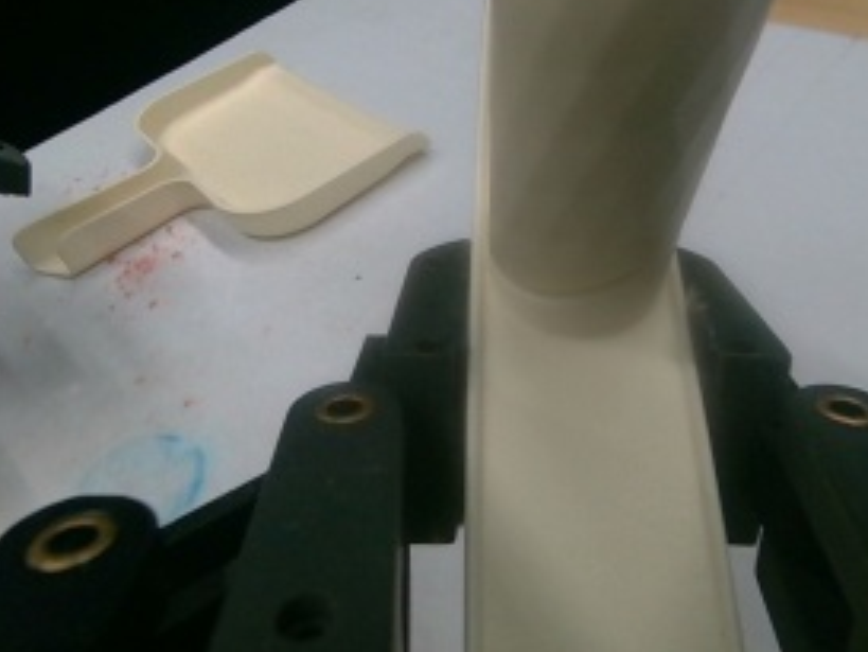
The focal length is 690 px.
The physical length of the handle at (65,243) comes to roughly 3.5 inches.
